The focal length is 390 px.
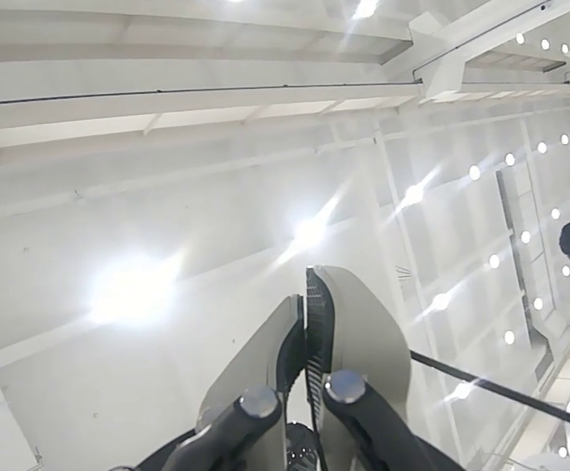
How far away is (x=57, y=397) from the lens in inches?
196.12

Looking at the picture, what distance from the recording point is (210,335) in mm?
5670

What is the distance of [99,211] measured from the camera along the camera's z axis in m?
5.507

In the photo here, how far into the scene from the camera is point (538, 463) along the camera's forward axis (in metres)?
0.493

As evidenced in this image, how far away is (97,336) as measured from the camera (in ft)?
17.143

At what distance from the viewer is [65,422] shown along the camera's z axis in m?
4.977

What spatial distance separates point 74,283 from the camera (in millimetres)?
5323

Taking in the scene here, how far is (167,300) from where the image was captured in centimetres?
552.9

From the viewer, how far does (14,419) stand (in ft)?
15.853
